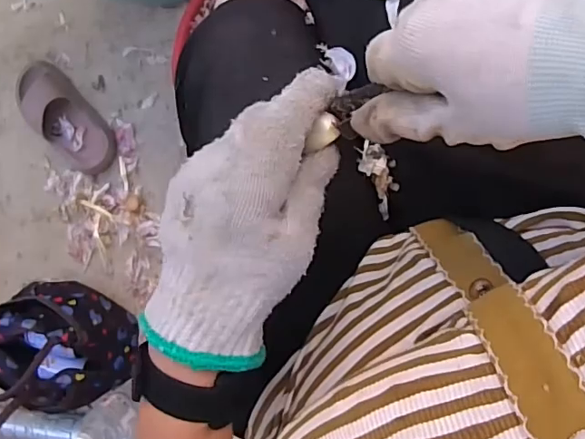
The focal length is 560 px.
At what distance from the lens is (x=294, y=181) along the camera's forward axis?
26.9cm

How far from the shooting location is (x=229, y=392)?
29.1 centimetres

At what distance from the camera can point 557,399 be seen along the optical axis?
0.173m

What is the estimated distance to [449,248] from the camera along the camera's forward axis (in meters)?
0.327

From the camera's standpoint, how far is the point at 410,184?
401 millimetres

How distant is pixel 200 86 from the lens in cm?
42.0

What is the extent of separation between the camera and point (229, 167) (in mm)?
254

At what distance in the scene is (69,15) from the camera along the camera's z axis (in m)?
0.847

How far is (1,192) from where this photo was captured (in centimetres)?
91.0
